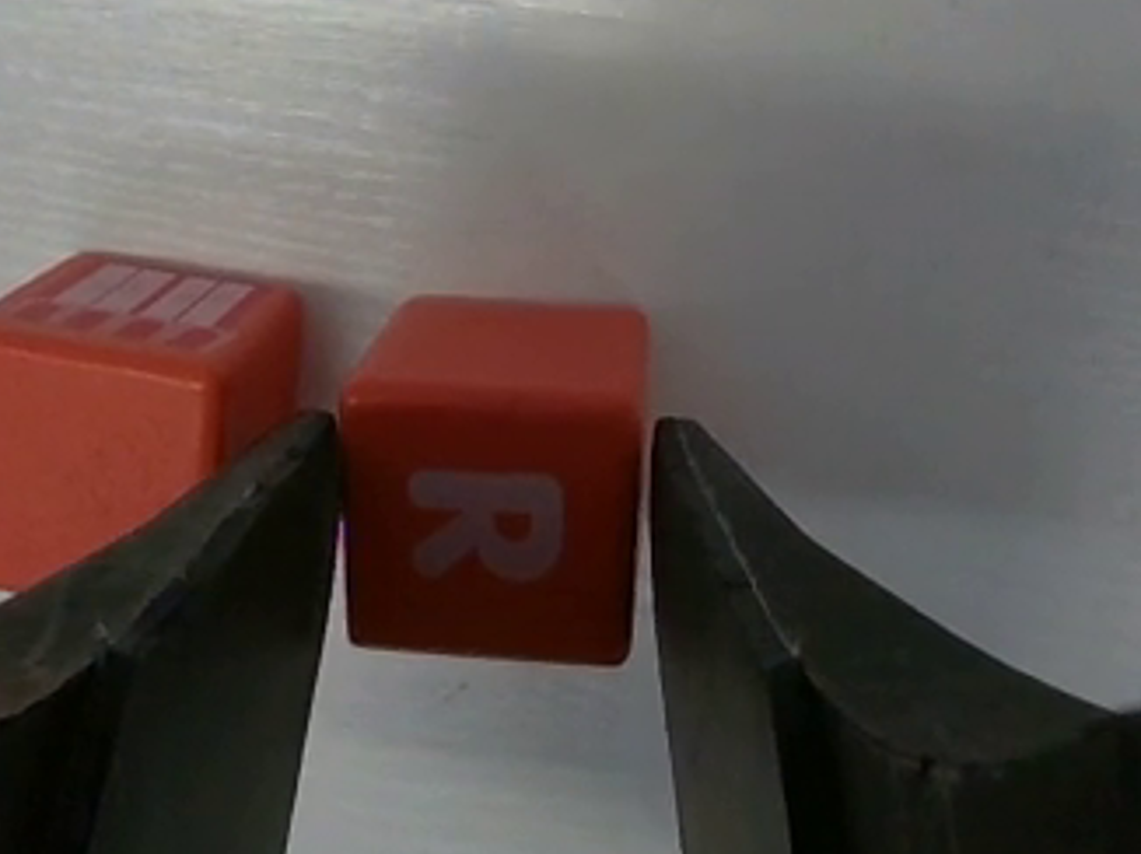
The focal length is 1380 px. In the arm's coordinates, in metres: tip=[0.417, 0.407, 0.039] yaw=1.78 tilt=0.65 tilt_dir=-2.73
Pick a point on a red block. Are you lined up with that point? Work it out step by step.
Red block: at (491, 414)
Spot straight below the gripper: (488, 449)
Gap right in the image ~ 0.003 m
Gap up in the image ~ 0.008 m
Image right, in the arm's axes = (cos(yaw), sin(yaw)) = (cos(1.78), sin(1.78)) = (-0.208, 0.978)
Image up, in the arm's axes = (-sin(yaw), cos(yaw)) = (-0.978, -0.208)
Move = gap right * image right + gap up * image up = 0.003 * (-0.208, 0.978) + 0.008 * (-0.978, -0.208) = (-0.008, 0.001) m
Goal = tip + move = (0.417, 0.407) + (-0.008, 0.001) = (0.409, 0.408) m
Length of the move = sqrt((-0.008)**2 + 0.001**2) = 0.008 m
Lined up (within 0.02 m)? 0.008 < 0.02, so yes
